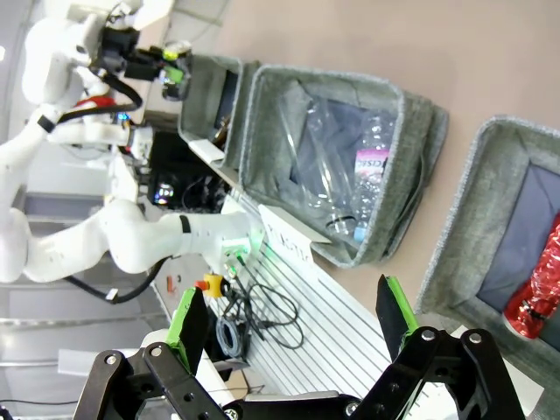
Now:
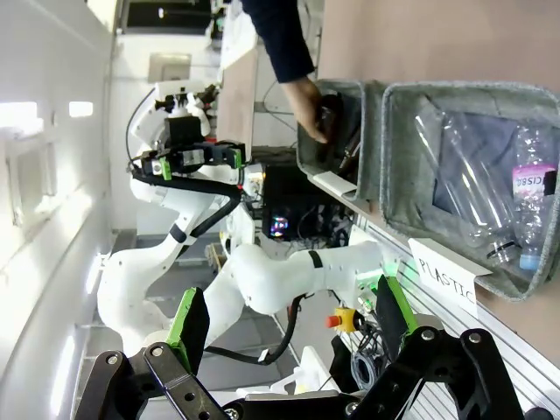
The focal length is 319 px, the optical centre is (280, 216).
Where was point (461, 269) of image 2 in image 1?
[302, 236]
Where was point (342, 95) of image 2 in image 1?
[229, 72]
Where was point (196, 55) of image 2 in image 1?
hidden
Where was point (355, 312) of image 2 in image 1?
[222, 279]
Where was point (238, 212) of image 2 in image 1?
[125, 174]
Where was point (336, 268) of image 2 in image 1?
[204, 233]
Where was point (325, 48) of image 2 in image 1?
[227, 25]
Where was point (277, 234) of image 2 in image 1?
[162, 201]
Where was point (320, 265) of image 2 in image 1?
[189, 230]
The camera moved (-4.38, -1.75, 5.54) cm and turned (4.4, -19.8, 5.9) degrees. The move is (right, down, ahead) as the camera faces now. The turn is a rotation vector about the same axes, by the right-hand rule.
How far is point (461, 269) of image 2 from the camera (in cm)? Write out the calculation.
In image 1: (302, 236)
Lens distortion: too large to triangulate
Estimated depth ≈ 34.3 cm
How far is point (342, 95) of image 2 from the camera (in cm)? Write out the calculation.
In image 1: (229, 72)
Lens distortion: too large to triangulate
Estimated depth ≈ 72.4 cm
